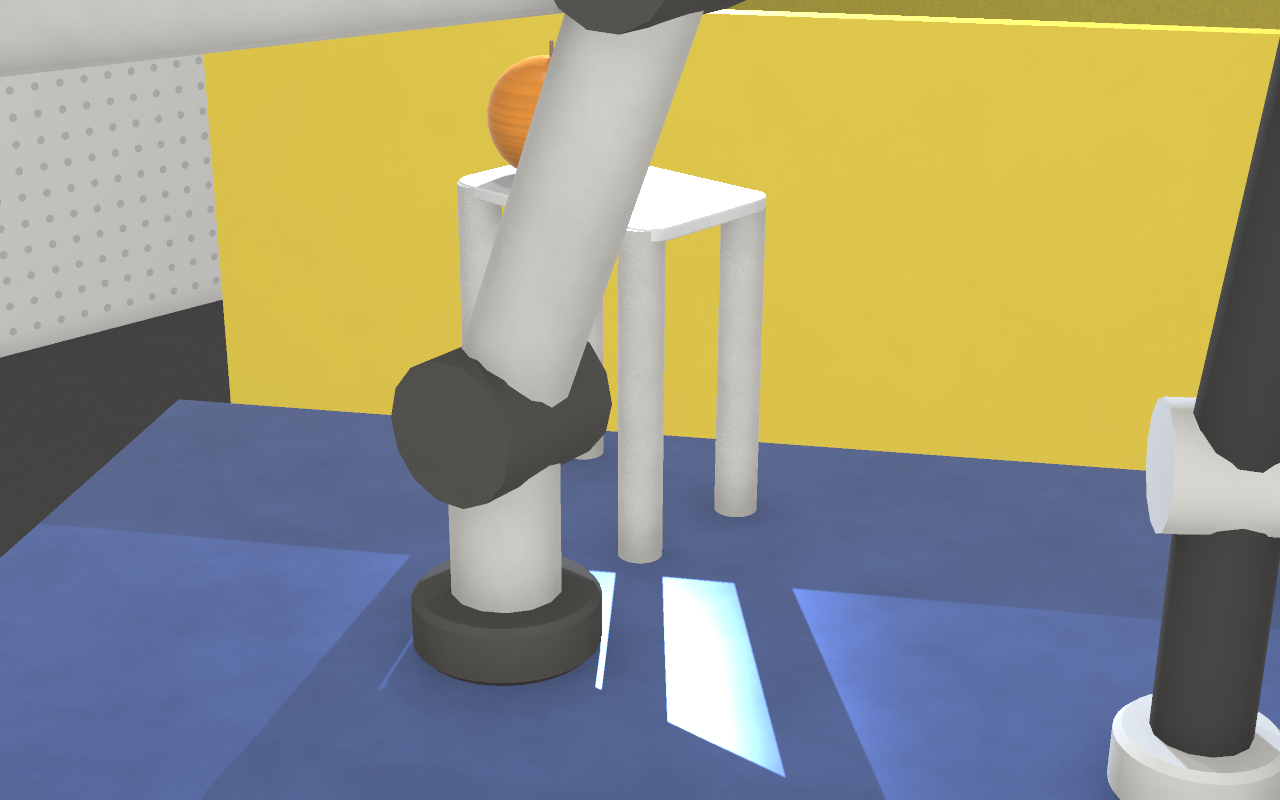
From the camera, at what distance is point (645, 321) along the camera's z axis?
1.104m

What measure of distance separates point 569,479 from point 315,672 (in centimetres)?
29.6

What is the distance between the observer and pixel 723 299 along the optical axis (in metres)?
1.177

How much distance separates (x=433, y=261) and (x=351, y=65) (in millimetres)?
164

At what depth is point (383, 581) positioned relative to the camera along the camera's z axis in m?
1.136

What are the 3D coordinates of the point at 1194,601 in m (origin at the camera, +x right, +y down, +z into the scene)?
(0.258, 0.094, 0.871)

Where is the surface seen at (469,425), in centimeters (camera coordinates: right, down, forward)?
(-8.8, 1.3, 97.0)

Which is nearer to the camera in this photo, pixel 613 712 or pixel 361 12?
pixel 361 12

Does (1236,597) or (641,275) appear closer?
(1236,597)

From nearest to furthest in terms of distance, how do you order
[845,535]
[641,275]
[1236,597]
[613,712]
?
[1236,597] < [613,712] < [641,275] < [845,535]

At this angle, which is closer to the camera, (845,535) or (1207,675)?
(1207,675)

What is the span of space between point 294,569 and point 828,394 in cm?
48.3

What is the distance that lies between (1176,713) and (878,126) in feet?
1.965

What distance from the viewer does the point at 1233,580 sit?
0.859 metres

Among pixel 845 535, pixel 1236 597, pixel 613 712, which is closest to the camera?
pixel 1236 597

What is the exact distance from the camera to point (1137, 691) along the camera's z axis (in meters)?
1.019

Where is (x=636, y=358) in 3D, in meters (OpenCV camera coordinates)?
(-0.002, -0.025, 1.112)

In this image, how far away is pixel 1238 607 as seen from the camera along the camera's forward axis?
0.864 m

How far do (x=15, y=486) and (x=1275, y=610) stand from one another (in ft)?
8.200

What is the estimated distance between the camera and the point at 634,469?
1.139 m

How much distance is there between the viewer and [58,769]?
0.941 meters

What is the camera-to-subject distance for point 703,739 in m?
0.971

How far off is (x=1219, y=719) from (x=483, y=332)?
1.340 feet
